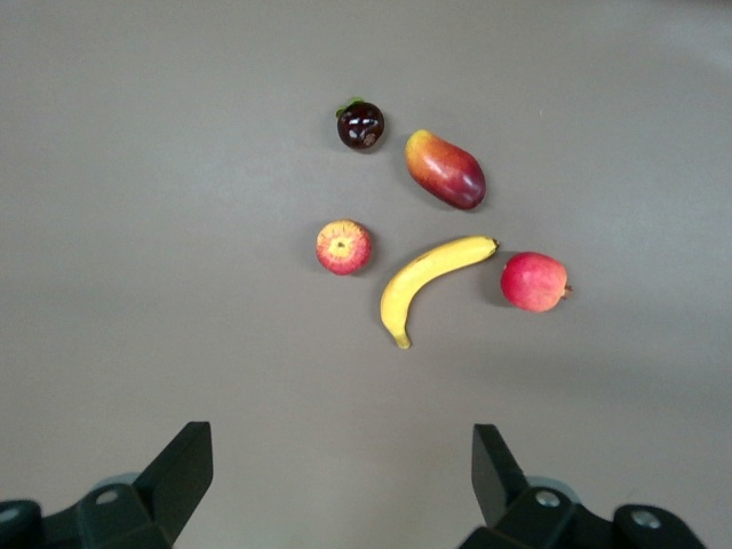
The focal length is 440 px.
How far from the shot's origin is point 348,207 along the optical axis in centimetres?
61.6

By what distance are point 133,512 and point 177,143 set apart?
625mm

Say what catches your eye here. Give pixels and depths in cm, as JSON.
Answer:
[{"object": "banana", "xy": [440, 269], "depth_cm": 57.5}]

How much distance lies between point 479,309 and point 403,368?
13.7cm

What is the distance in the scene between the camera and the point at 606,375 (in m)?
0.603

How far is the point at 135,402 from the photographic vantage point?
0.678 meters

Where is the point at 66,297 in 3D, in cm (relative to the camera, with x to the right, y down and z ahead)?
(-46.2, 2.8, 67.1)

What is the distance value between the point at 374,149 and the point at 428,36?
0.530ft

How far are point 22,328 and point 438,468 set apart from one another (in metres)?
0.671

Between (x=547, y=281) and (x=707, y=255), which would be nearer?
(x=547, y=281)

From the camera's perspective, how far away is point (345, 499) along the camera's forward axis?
0.661 m

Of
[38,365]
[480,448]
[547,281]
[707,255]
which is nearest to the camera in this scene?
[480,448]

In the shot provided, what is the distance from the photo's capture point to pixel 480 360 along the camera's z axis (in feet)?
2.033

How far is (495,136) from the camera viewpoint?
585 millimetres

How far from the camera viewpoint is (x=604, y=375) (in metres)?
0.603

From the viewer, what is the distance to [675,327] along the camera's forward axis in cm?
58.7

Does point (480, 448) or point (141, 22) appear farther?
point (141, 22)

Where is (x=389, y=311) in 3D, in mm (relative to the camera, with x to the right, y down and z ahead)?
(26, 43, 592)
